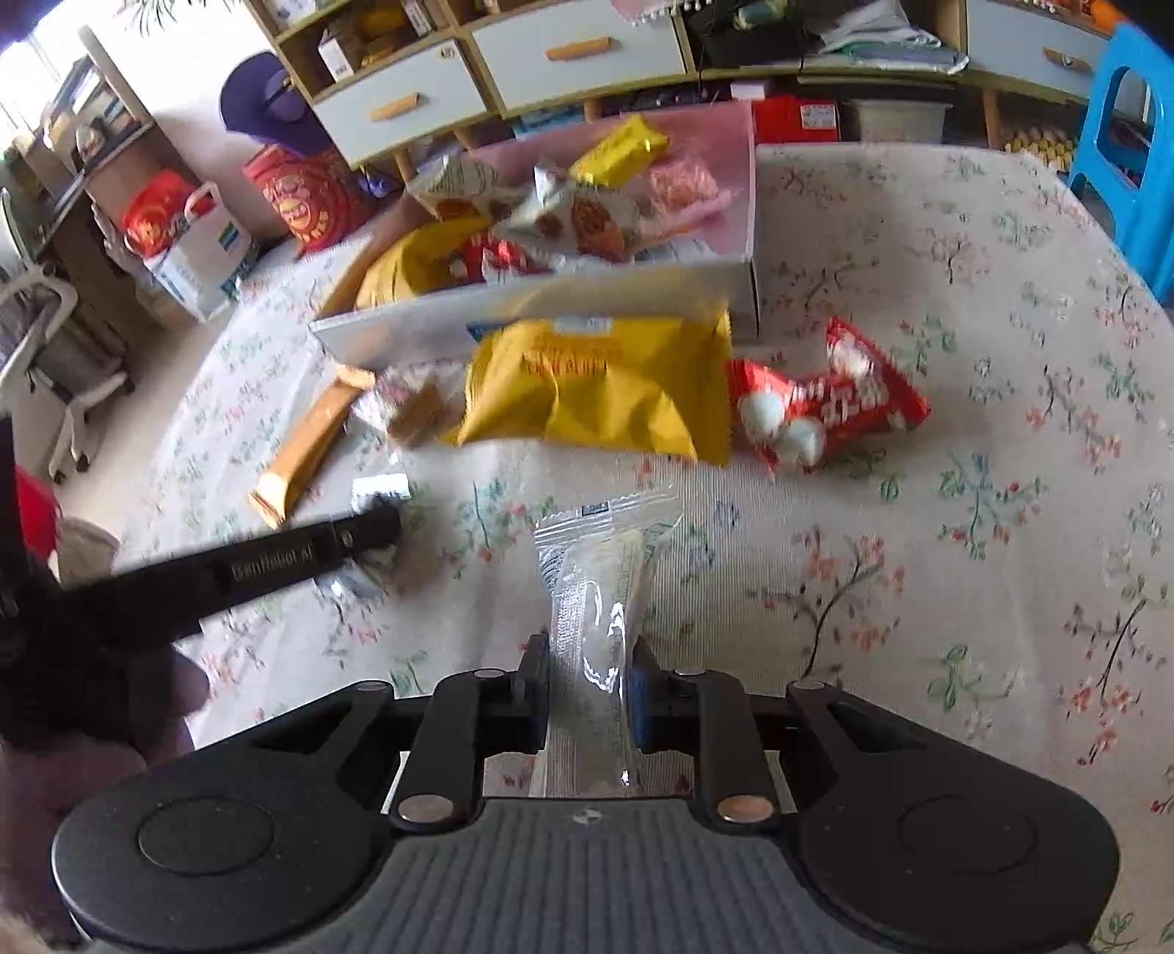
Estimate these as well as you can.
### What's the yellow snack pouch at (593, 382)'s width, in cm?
around 4.9 centimetres

